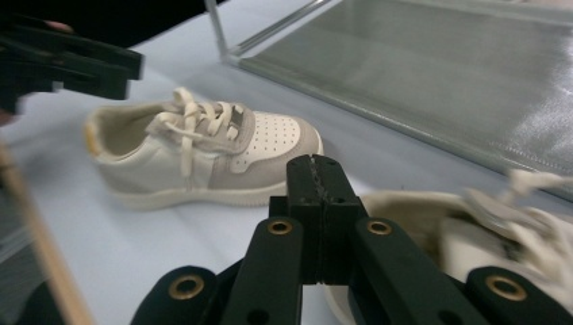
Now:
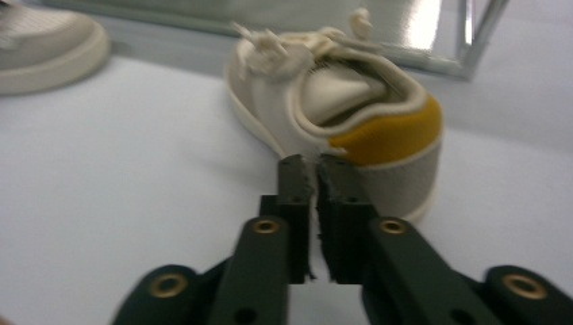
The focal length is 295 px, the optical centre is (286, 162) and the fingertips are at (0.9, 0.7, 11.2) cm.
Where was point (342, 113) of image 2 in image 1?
out of view
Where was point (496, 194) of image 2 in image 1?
out of view
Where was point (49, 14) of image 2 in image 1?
[277, 126]
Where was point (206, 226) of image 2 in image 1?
out of view
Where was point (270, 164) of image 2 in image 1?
out of view
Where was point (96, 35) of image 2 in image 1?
[318, 152]
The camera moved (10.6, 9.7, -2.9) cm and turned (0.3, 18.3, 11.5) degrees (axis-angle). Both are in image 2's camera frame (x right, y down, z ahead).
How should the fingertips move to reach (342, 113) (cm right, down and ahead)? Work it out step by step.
Same point in image 1: out of view, so can't triangulate
Estimated depth ≈ 11.3 cm
Right of the camera = (x − centre x) × depth / focal length = (342 − 286) × 11.3 / 295 = 2.1 cm
Down from the camera = (y − centre y) × depth / focal length = (113 − 162) × 11.3 / 295 = -1.9 cm
Offset = (right, down, depth) − fingertips = (2.1, -1.9, 11.3) − (0.9, 0.7, 11.2) = (1.2, -2.6, 0.1) cm
Would the fingertips close on that exact spot? no
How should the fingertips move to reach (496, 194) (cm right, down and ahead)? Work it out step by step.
Same point in image 1: out of view, so can't triangulate
Estimated depth ≈ 15.5 cm
Right of the camera ≈ 11.2 cm
Down from the camera ≈ 1.7 cm
Offset = (right, down, depth) − fingertips = (11.2, 1.7, 15.5) − (0.9, 0.7, 11.2) = (10.3, 1.0, 4.3) cm
Would the fingertips close on that exact spot? no
